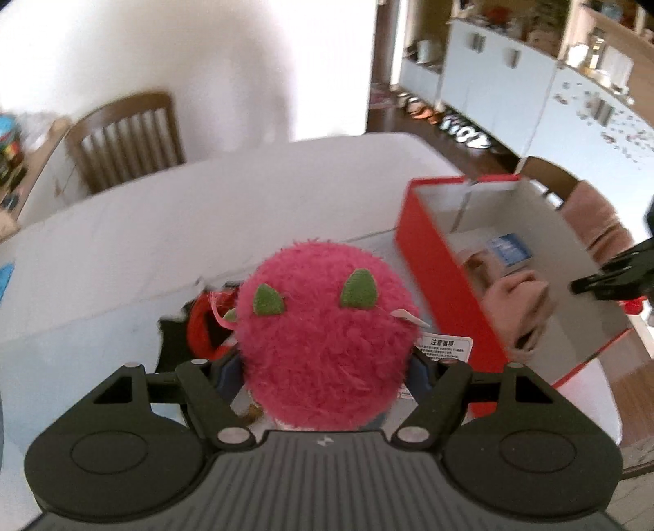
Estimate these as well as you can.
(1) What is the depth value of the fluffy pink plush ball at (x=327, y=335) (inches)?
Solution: Somewhere near 4.3 inches.
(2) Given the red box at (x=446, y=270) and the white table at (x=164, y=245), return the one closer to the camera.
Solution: The closer one is the red box.
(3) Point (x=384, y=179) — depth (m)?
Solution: About 0.514 meters from the camera.
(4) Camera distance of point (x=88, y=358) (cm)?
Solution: Roughly 29.9 centimeters.
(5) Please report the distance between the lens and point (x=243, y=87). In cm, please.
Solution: Maybe 100.6 centimeters.
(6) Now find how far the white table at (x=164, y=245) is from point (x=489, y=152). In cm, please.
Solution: Approximately 238.6 centimeters.
